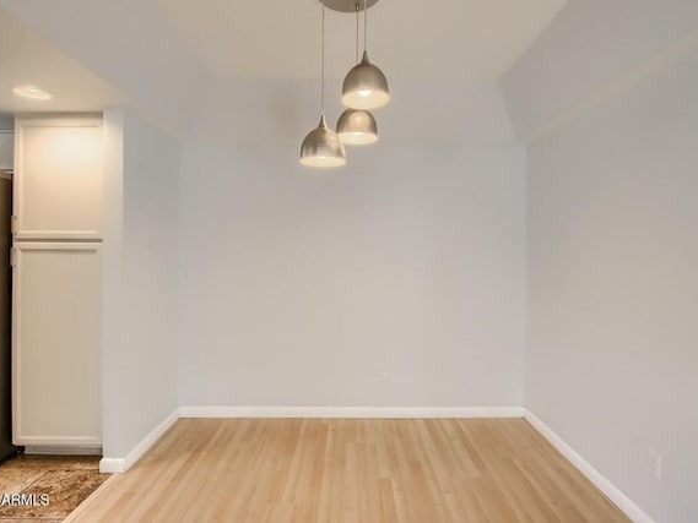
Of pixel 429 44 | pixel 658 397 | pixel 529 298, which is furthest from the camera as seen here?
pixel 529 298

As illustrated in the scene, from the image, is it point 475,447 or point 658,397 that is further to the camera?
point 475,447

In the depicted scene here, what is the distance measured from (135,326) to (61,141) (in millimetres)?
1343

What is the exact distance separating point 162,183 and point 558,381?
340cm

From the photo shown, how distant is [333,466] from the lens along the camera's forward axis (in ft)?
8.95

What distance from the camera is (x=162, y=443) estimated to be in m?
3.06

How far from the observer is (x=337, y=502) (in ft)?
7.62

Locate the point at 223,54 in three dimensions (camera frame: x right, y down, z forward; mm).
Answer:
(-853, -1416, 2759)

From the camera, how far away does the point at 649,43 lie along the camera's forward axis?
1.86 meters

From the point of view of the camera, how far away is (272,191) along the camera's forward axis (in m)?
3.55

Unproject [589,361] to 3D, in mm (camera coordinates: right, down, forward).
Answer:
(1570, 657, 2601)

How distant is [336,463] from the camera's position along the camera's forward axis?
2759mm

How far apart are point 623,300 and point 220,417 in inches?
126

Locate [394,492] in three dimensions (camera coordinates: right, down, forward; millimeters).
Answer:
(274, 1396, 2416)

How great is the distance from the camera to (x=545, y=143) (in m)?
3.19

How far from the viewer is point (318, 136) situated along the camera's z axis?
2.08m

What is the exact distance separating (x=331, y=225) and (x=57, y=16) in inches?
88.1

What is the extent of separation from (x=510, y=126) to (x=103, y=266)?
3.26 meters

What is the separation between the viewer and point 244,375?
3.57 m

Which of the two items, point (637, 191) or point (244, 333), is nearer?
point (637, 191)

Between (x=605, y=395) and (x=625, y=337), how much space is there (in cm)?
41

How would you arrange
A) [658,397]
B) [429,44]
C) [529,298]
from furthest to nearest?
1. [529,298]
2. [429,44]
3. [658,397]

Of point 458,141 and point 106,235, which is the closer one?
point 106,235
